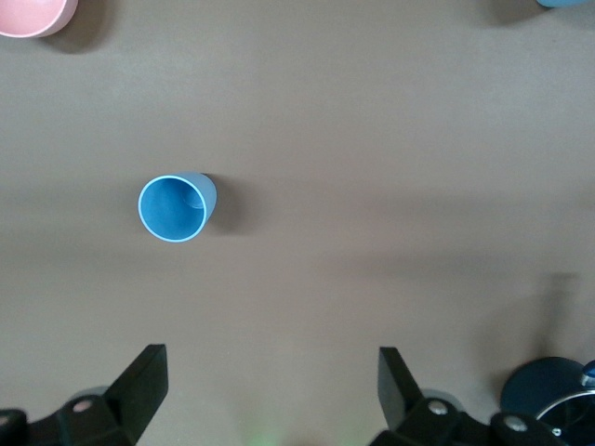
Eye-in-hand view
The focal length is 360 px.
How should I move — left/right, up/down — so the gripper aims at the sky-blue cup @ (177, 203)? 15.4 centimeters to the left, 4.9 centimeters up
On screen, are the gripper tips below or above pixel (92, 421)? above
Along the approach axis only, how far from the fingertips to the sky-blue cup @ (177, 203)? 33.6 centimeters
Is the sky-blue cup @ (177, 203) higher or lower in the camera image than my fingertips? higher
